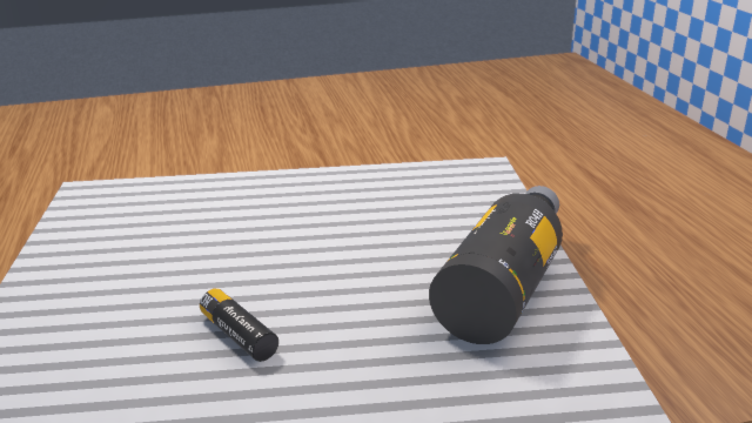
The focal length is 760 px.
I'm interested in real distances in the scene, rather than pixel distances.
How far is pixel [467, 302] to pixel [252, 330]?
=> 14.1 centimeters
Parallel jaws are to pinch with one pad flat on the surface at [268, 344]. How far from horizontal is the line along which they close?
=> 0°
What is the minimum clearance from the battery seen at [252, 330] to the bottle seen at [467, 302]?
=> 10.3 centimeters
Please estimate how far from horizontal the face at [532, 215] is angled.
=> 25°
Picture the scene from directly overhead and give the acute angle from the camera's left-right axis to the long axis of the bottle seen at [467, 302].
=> 63°
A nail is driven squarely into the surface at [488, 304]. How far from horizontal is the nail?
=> 0°
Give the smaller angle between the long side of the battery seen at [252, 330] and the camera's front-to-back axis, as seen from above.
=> 40°
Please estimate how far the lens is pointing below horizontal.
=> 28°
